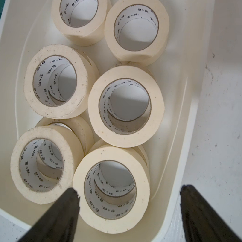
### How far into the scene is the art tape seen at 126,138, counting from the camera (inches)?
9.1 inches

